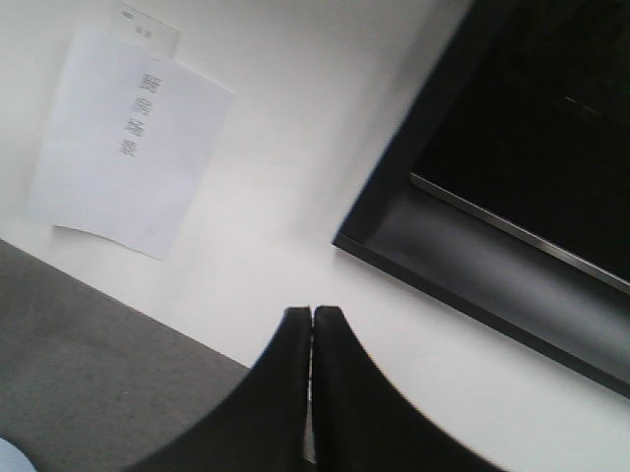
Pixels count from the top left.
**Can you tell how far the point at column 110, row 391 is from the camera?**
Around 65.3 centimetres.

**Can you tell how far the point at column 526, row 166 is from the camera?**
Around 57.0 centimetres.

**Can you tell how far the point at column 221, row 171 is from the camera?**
Around 67.8 centimetres.

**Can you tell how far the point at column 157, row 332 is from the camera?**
Around 76.9 centimetres.

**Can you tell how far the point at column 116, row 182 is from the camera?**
Around 69.1 centimetres.

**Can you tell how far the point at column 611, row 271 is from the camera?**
Around 59.7 centimetres.

